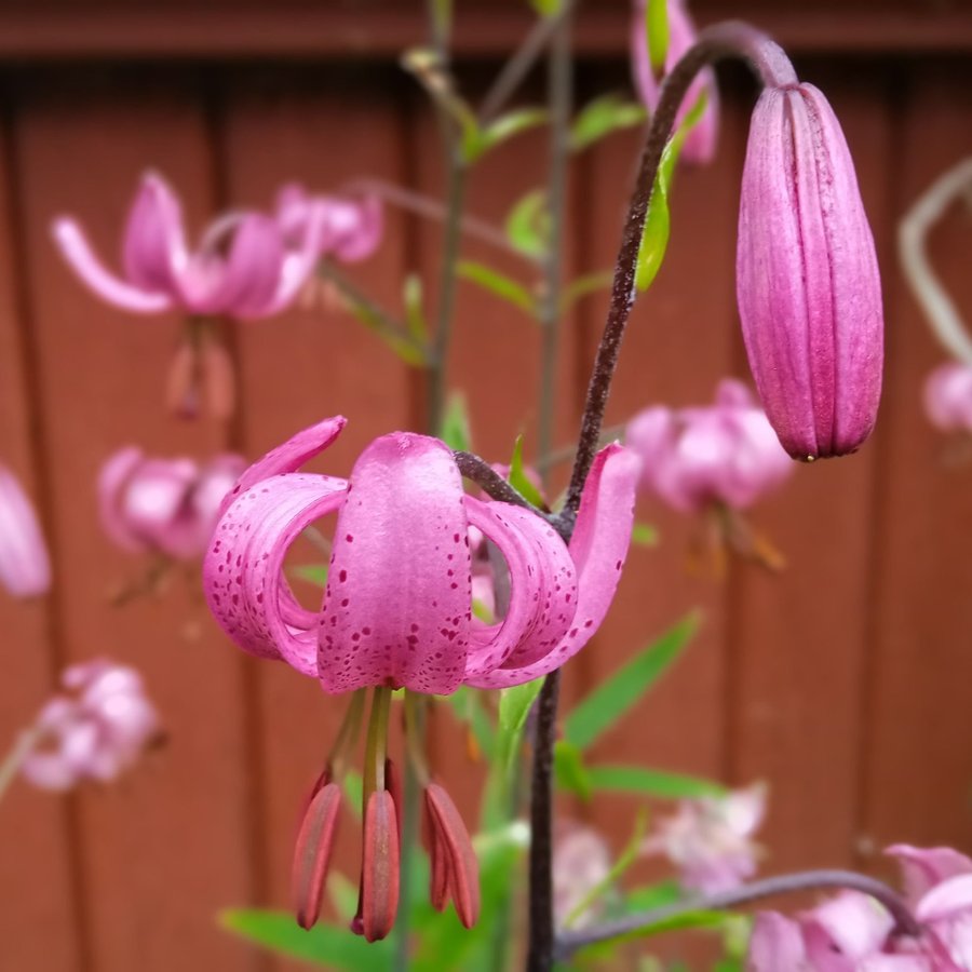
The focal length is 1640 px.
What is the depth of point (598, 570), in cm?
17.2
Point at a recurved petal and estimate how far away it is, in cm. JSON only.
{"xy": [400, 572], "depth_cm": 15.9}
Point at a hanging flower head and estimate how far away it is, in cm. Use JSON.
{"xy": [406, 617], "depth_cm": 16.3}
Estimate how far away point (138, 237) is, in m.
0.307
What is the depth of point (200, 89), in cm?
42.8
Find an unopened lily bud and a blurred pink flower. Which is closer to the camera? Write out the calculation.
Unopened lily bud: pixel (808, 279), depth ≈ 16.6 cm
Blurred pink flower: pixel (204, 272), depth ≈ 32.2 cm
Comparison: 16.6 < 32.2
Closer to the camera: unopened lily bud
